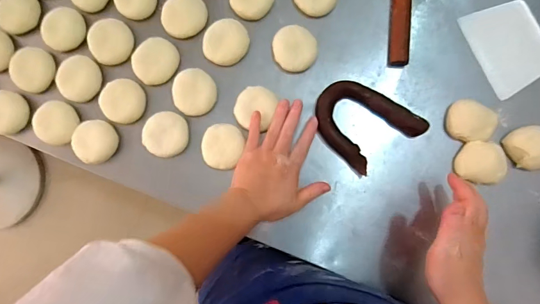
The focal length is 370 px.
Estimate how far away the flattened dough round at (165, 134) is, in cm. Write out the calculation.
Edges: (141, 134), (189, 134)
Physical size ≈ 7.1 cm
Size in pixels = 189 - 141 = 48 px
Depth = focal length * physical size / size in pixels = 370 * 7.1 / 48 = 54.7 cm
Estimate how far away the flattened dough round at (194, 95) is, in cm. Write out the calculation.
Edges: (194, 68), (194, 116)
Physical size ≈ 7.3 cm
Size in pixels = 116 - 68 = 48 px
Depth = focal length * physical size / size in pixels = 370 * 7.3 / 48 = 56.3 cm
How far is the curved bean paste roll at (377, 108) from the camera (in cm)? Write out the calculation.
Edges: (315, 107), (429, 127)
Physical size ≈ 16.7 cm
Size in pixels = sqrt((429 - 315)^2 + (127 - 107)^2) = 116 px
Depth = focal length * physical size / size in pixels = 370 * 16.7 / 116 = 53.3 cm
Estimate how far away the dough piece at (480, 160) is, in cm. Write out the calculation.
Edges: (452, 164), (508, 164)
Physical size ≈ 7.7 cm
Size in pixels = 508 - 452 = 56 px
Depth = focal length * physical size / size in pixels = 370 * 7.7 / 56 = 50.9 cm
